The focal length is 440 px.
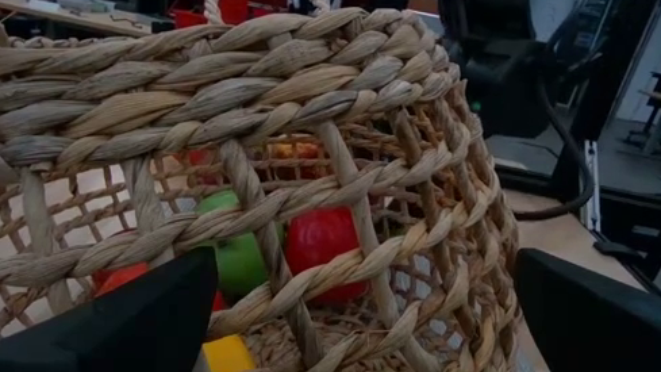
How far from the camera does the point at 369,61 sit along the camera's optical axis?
0.119 meters

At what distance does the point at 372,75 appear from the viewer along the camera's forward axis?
0.374 ft

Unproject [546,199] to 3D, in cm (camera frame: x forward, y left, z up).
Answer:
(75.2, -37.4, -2.3)

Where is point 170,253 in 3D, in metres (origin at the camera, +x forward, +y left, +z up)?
(0.099, 0.036, -0.015)

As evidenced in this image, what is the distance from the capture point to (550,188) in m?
0.756

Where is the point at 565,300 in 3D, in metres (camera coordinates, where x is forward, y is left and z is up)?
(0.087, -0.047, -0.023)

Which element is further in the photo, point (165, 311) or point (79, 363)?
point (165, 311)

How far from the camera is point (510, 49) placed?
0.368 m

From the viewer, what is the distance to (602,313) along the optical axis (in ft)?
0.253

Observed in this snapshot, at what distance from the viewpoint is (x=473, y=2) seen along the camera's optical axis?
15.70 inches

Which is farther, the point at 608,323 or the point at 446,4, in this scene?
the point at 446,4

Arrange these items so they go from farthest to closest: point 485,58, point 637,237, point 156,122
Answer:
point 637,237
point 485,58
point 156,122

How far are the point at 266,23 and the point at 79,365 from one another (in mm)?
85

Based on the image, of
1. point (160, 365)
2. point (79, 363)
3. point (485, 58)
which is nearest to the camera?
point (79, 363)

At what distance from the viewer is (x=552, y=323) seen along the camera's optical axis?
0.091 m

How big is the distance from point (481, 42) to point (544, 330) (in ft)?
1.150

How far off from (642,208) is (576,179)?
0.163 m

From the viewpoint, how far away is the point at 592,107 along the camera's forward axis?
0.654 meters

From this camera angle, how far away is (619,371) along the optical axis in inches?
2.88

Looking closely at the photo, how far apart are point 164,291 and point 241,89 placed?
5.2 cm

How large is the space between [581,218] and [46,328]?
73.6 centimetres

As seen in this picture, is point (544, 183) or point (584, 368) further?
point (544, 183)

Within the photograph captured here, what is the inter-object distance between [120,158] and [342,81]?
0.186ft
